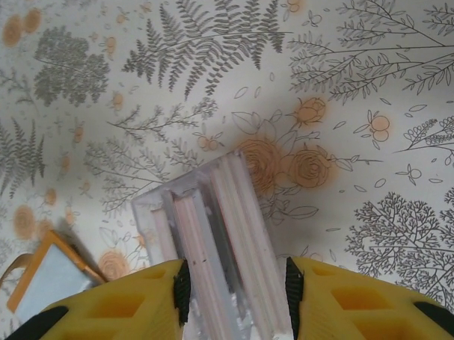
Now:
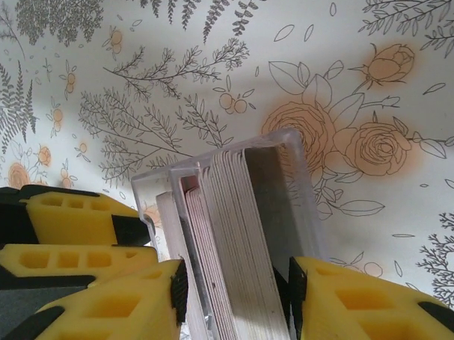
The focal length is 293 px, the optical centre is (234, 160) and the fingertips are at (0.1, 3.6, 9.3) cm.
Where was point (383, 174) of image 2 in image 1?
[314, 186]
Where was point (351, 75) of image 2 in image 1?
[287, 119]
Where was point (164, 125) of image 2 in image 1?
[156, 163]
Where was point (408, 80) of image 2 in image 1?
[323, 120]
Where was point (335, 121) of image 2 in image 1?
[279, 151]
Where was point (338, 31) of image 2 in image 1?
[276, 90]
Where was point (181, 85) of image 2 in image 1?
[168, 132]
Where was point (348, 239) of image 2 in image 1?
[297, 237]
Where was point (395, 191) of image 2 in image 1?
[323, 197]
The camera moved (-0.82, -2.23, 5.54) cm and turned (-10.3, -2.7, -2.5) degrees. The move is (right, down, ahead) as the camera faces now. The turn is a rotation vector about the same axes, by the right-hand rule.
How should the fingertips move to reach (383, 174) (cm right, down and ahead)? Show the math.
In image 1: (314, 186)
Lens distortion: small
Without the rotation = (314, 186) rotated by (10.3, 2.7, 2.5) degrees = (329, 137)
Shift in x = 329 - 383 = -54 px
Pixels from centre = 329 - 234 = 95 px
Depth = (focal length * move right - pixels from centre * move ahead) / shift = (293 * (-0.82) - 95 * 5.54) / (-54) = (-240.26 - 526.3) / (-54) = -766.56 / (-54) = 14.2 cm
Right of the camera = (x - centre x) * depth / focal length = (383 - 234) * 14.2 / 293 = 7.2 cm
Down from the camera = (y - centre y) * depth / focal length = (174 - 160) * 14.2 / 293 = 0.7 cm
Offset = (right, down, depth) - fingertips = (7.2, 0.7, 14.2) - (0.1, 3.6, 9.3) = (7.1, -2.9, 4.9) cm
Between the fingers? no
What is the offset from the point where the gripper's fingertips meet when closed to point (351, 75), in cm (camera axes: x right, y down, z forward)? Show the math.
In image 1: (287, 119)
Lens distortion: small
Without the rotation = (287, 119) rotated by (10.3, 2.7, 2.5) degrees = (307, 65)
Shift in x = 307 - 351 = -44 px
Pixels from centre = 307 - 234 = 73 px
Depth = (focal length * move right - pixels from centre * move ahead) / shift = (293 * (-0.82) - 73 * 5.54) / (-44) = (-240.26 - 404.42) / (-44) = -644.68 / (-44) = 14.7 cm
Right of the camera = (x - centre x) * depth / focal length = (351 - 234) * 14.7 / 293 = 5.9 cm
Down from the camera = (y - centre y) * depth / focal length = (75 - 160) * 14.7 / 293 = -4.3 cm
Offset = (right, down, depth) - fingertips = (5.9, -4.3, 14.7) - (0.1, 3.6, 9.3) = (5.8, -7.9, 5.4) cm
Between the fingers? no
